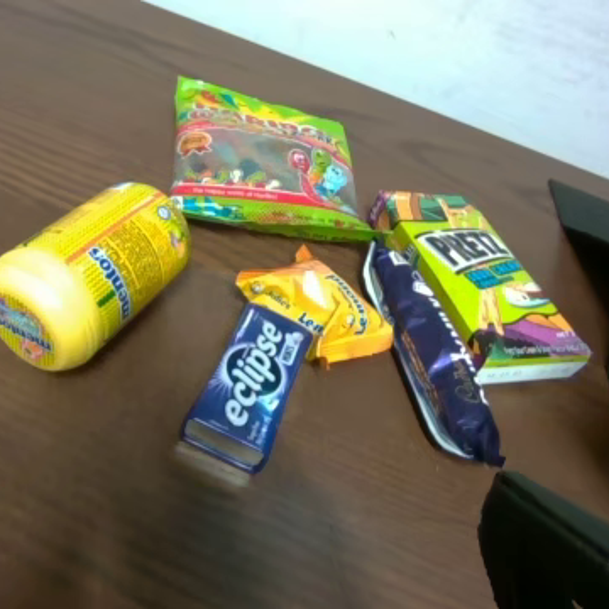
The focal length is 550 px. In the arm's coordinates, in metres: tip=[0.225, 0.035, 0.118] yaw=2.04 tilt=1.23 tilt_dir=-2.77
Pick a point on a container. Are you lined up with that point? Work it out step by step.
Container: at (80, 278)
Going straight down, the gripper lands: below the picture
Error right in the picture ≈ -0.041 m
Error up in the picture ≈ 0.121 m
Picture right, in the arm's axes = (cos(yaw), sin(yaw)) = (cos(2.04), sin(2.04)) = (-0.452, 0.892)
Picture up, in the arm's axes = (-sin(yaw), cos(yaw)) = (-0.892, -0.452)
Move = error right × picture right + error up × picture up = -0.041 × (-0.452, 0.892) + 0.121 × (-0.892, -0.452) = (-0.089, -0.091) m
New position = tip + move = (0.225, 0.035) + (-0.089, -0.091) = (0.136, -0.056) m
Distance to move = √((-0.089)² + (-0.091)²) = 0.127 m
Lined up (within 0.02 m)? 0.127 ≥ 0.02, so no
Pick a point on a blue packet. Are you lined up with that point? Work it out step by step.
Blue packet: at (234, 415)
Going straight down, the gripper lands: below the picture
Error right in the picture ≈ 0.033 m
Error up in the picture ≈ 0.087 m
Picture right, in the arm's axes = (cos(yaw), sin(yaw)) = (cos(2.04), sin(2.04)) = (-0.452, 0.892)
Picture up, in the arm's axes = (-sin(yaw), cos(yaw)) = (-0.892, -0.452)
Move = error right × picture right + error up × picture up = 0.033 × (-0.452, 0.892) + 0.087 × (-0.892, -0.452) = (-0.093, -0.010) m
New position = tip + move = (0.225, 0.035) + (-0.093, -0.010) = (0.132, 0.025) m
Distance to move = √((-0.093)² + (-0.010)²) = 0.094 m
Lined up (within 0.02 m)? 0.094 ≥ 0.02, so no
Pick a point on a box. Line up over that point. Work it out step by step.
Box: at (528, 347)
Going straight down, the gripper lands: below the picture
Error right in the picture ≈ 0.200 m
Error up in the picture ≈ 0.151 m
Picture right, in the arm's axes = (cos(yaw), sin(yaw)) = (cos(2.04), sin(2.04)) = (-0.452, 0.892)
Picture up, in the arm's axes = (-sin(yaw), cos(yaw)) = (-0.892, -0.452)
Move = error right × picture right + error up × picture up = 0.200 × (-0.452, 0.892) + 0.151 × (-0.892, -0.452) = (-0.225, 0.110) m
New position = tip + move = (0.225, 0.035) + (-0.225, 0.110) = (0.000, 0.145) m
Distance to move = √((-0.225)² + 0.110²) = 0.250 m
Lined up to begin with (within 0.02 m)? 0.250 ≥ 0.02, so no
